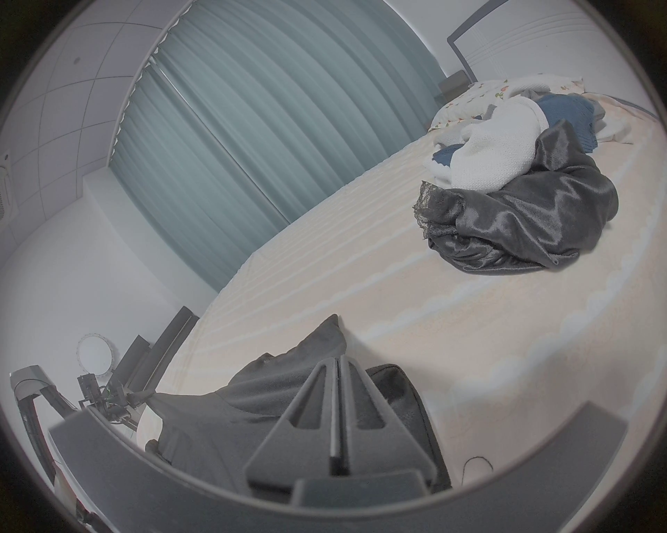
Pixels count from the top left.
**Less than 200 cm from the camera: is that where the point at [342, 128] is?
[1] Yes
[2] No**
1

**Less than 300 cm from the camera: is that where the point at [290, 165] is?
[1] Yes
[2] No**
1

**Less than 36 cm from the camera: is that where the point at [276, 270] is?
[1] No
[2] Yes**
1

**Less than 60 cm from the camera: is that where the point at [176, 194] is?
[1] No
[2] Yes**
1

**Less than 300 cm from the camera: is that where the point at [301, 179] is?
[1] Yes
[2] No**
1

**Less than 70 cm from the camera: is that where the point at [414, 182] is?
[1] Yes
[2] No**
1

